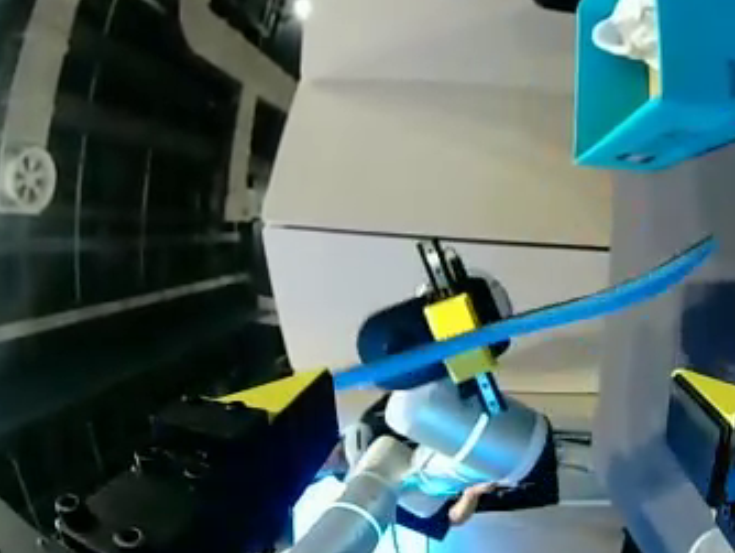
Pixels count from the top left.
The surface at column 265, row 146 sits 5.87 meters from the camera.
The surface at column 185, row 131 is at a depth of 4.75 meters.
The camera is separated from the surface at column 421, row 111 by 1.83 meters.
